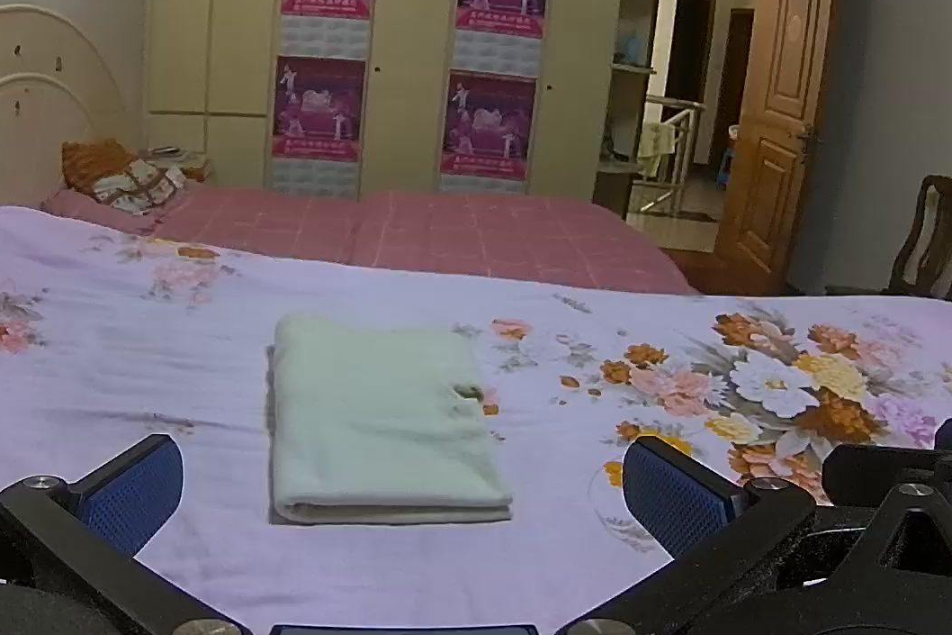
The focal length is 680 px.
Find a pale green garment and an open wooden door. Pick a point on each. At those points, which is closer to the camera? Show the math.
Pale green garment: pixel (383, 424), depth ≈ 56.6 cm
Open wooden door: pixel (779, 109), depth ≈ 310.0 cm
Compare the depths: 56.6 < 310.0
Closer to the camera: pale green garment
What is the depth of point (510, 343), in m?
0.794
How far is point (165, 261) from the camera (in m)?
0.866
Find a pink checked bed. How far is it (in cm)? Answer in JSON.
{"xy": [451, 226], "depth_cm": 213.2}
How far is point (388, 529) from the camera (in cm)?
48.3
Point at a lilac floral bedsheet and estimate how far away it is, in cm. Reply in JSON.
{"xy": [46, 343], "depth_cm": 64.1}
